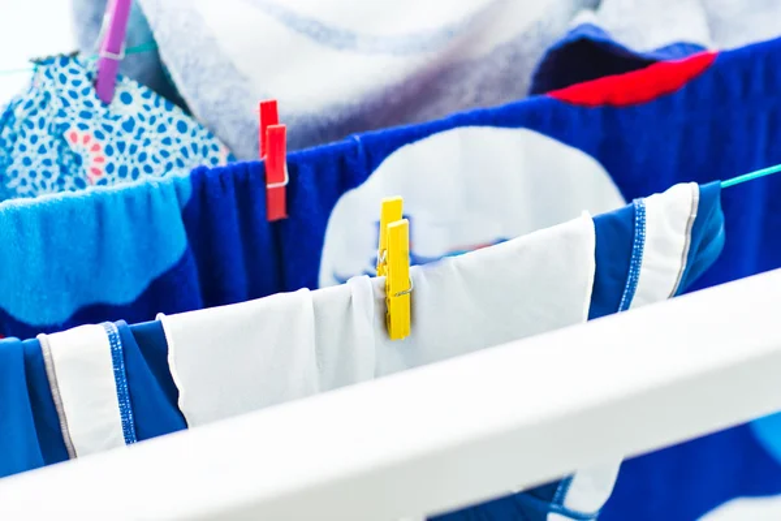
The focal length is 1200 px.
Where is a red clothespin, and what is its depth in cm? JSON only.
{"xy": [274, 160], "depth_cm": 69.4}
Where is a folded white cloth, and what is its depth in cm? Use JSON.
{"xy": [359, 336], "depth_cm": 65.1}
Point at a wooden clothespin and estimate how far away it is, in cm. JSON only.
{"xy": [396, 266], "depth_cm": 63.7}
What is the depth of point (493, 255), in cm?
66.9
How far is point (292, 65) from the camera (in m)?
0.794
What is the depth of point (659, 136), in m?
0.799
